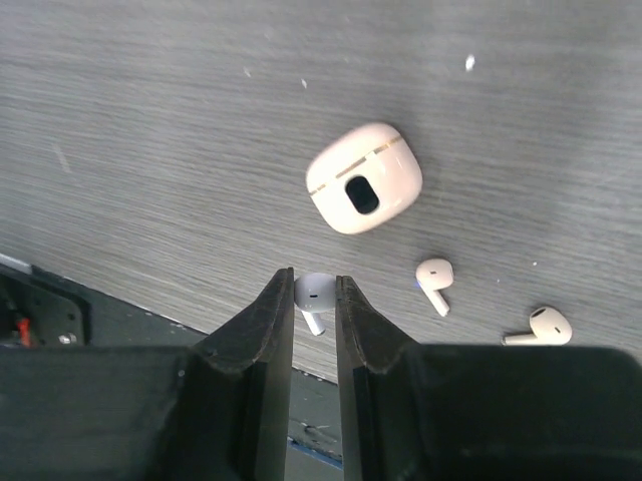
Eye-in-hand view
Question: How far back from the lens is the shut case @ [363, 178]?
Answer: roughly 17.8 cm

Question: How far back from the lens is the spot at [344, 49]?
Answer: roughly 18.9 cm

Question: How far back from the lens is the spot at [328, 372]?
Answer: roughly 24.4 cm

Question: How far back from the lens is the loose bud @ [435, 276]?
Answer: roughly 18.9 cm

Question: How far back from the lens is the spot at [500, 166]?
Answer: roughly 17.7 cm

